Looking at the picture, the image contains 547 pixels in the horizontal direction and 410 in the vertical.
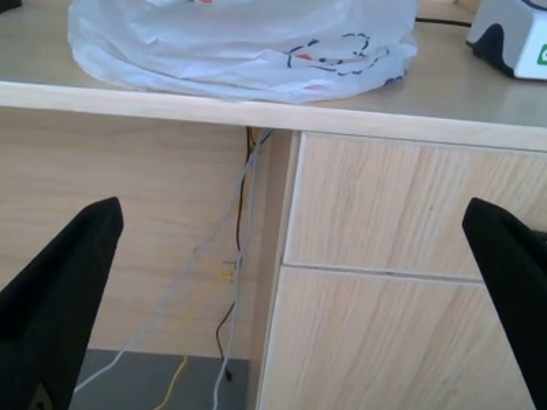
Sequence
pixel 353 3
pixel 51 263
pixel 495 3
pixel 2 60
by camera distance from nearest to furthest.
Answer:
pixel 51 263
pixel 353 3
pixel 2 60
pixel 495 3

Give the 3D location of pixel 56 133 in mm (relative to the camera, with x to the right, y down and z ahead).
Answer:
(-395, -129, 799)

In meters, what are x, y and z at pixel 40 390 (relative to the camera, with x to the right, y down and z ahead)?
(-0.042, 0.033, 0.076)

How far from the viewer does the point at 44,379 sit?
78mm

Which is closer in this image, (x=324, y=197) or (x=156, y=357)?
(x=324, y=197)

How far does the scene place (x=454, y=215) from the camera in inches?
13.91

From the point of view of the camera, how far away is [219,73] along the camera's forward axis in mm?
288

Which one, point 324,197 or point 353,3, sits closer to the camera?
point 353,3

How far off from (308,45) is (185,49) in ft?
0.260

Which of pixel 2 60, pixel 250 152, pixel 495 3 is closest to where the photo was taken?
pixel 2 60

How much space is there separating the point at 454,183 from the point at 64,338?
30.5 cm

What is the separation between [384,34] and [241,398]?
963mm

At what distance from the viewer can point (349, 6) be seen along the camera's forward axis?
27.6 centimetres

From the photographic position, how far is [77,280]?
0.095 metres

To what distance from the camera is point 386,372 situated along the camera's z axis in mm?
479

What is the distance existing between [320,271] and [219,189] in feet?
1.600

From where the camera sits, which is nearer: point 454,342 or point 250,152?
point 454,342

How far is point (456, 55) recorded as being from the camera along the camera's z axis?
17.19 inches

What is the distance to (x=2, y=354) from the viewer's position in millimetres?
71

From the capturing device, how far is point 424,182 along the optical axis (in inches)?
13.11

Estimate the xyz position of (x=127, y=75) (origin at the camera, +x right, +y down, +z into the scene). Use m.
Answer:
(-0.098, -0.085, 0.298)

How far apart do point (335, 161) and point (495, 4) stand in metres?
0.259

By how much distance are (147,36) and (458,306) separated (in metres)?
0.355
